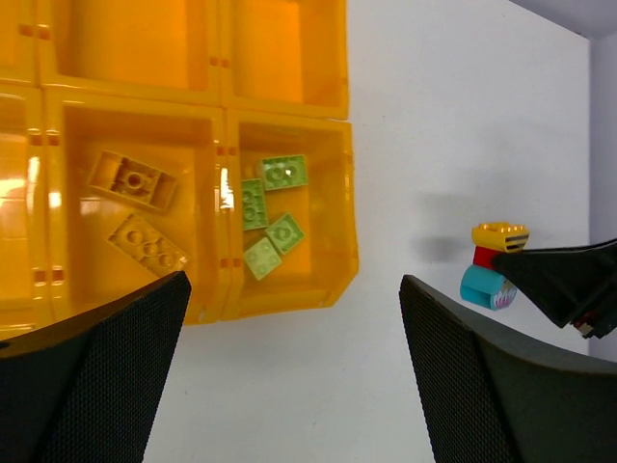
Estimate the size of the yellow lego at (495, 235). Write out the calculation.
True span ≈ 5.2 cm
Endpoints: (473, 231), (527, 241)
Span in pixels = √((527 - 473)² + (241 - 231)²) = 55 px
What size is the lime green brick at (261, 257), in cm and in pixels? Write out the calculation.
True span ≈ 3.1 cm
Endpoints: (253, 245), (270, 271)
Span in pixels = √((270 - 253)² + (271 - 245)²) = 31 px
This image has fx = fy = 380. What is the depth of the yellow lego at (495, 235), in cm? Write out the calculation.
Depth = focal length × true span / span in pixels = 380 × 5.2 / 55 = 35.9 cm
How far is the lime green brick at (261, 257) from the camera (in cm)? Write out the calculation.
Depth = focal length × true span / span in pixels = 380 × 3.1 / 31 = 38.0 cm
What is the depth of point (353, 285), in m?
0.441
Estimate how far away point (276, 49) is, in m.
0.400
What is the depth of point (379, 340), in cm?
45.7
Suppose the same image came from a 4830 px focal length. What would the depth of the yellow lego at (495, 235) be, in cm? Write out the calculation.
Depth = focal length × true span / span in pixels = 4830 × 5.2 / 55 = 456.7 cm
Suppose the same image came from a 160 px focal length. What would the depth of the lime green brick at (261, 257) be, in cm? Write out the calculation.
Depth = focal length × true span / span in pixels = 160 × 3.1 / 31 = 16.0 cm
